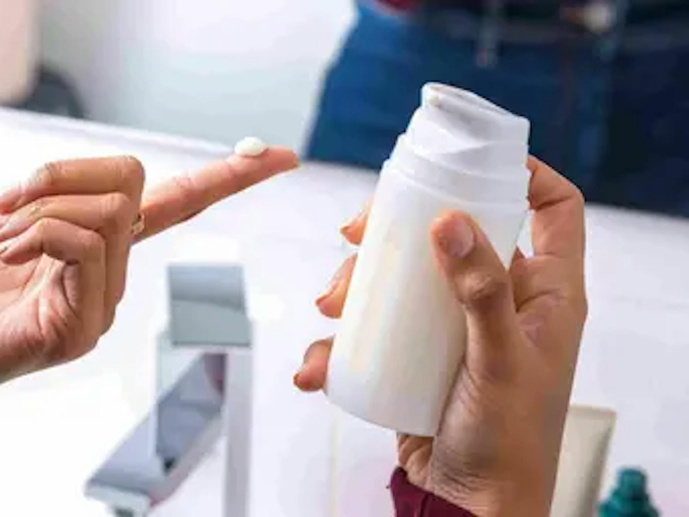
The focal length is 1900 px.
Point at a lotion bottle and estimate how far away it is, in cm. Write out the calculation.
Location: (404, 269)
Opposite edges: (371, 420), (477, 96)
Size in pixels = sqrt((477 - 371)^2 + (420 - 96)^2) = 341 px
True size: about 14.0 cm
Depth = focal length * true size / size in pixels = 1900 * 14.0 / 341 = 78.0 cm
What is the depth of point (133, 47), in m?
1.091
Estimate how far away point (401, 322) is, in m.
0.784
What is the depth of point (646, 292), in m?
1.007
